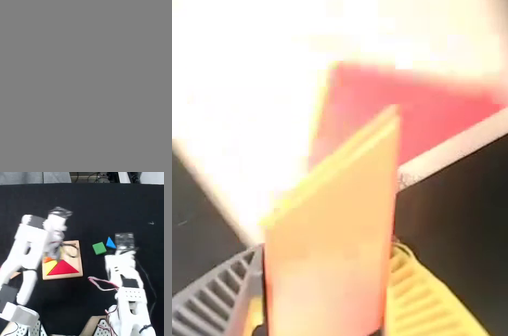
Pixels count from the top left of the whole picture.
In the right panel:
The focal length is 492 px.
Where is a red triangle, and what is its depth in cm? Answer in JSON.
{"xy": [423, 110], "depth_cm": 18.2}
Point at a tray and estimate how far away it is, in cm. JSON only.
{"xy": [276, 39], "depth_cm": 17.1}
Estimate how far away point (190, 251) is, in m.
0.220
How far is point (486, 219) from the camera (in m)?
0.210
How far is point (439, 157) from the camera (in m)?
0.193
